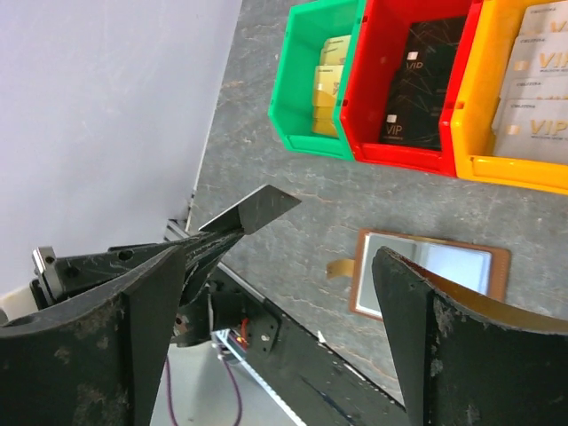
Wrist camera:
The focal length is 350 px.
Prompt: Hit the yellow bin seen at [501, 15] from its right side, as seen in the image: would it move toward the picture's middle?
Response: yes

Prompt: A crop window starts centred on the image; to move it farther from the credit card seen at [533, 132], should it slide right or left?
Response: left

